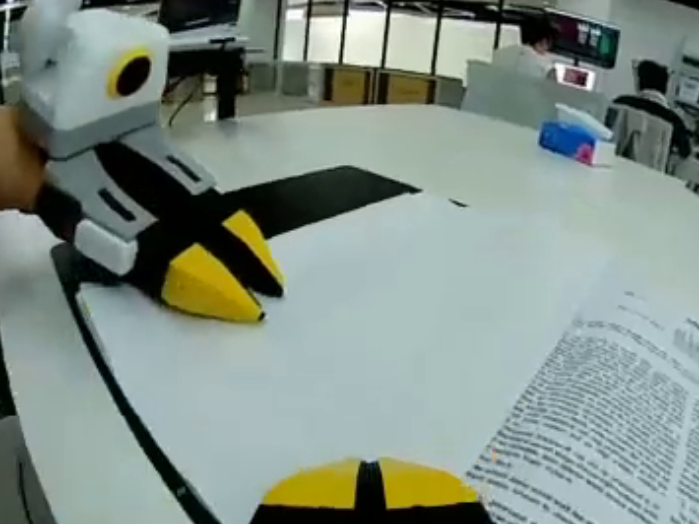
Input: Does pixel (406,477) appear closer to the camera than pixel (430,65) in this picture?
Output: Yes.
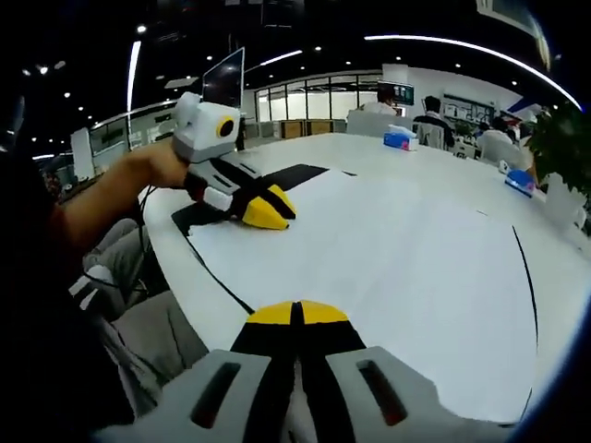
Input: Does pixel (199,101) appear closer to the camera than pixel (461,174) in this picture?
Output: Yes.
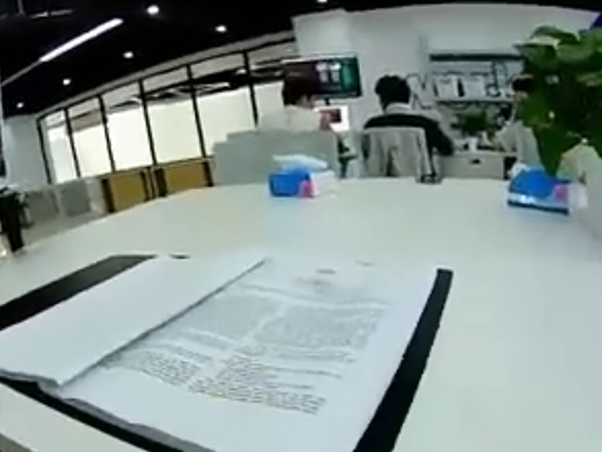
Input: Does pixel (385,142) appear closer to the camera than pixel (311,118) in this picture?
Output: Yes.
